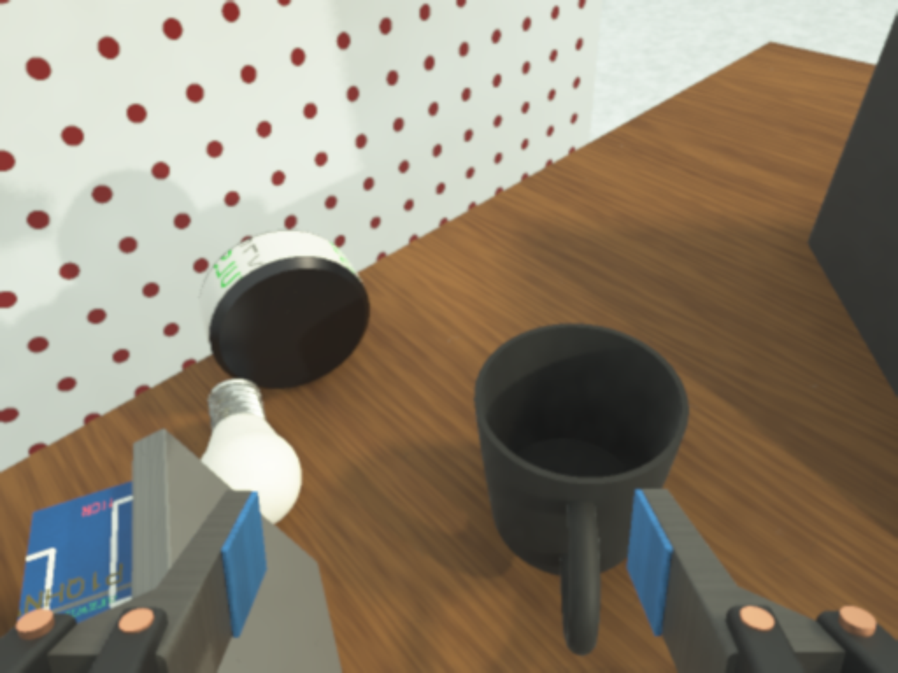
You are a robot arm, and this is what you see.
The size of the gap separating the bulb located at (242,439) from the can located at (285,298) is 0.8 centimetres.
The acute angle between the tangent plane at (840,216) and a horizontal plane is 90 degrees.
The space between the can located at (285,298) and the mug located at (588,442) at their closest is 10.0 centimetres.
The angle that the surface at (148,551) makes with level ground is 14 degrees.
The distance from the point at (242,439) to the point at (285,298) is 7.4 centimetres.
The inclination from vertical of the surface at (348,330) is 0 degrees.
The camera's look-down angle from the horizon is 43 degrees.
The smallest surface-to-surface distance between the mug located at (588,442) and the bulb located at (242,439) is 8.4 centimetres.
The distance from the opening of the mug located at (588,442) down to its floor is 7.1 centimetres.
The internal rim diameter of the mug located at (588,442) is 7.4 centimetres.
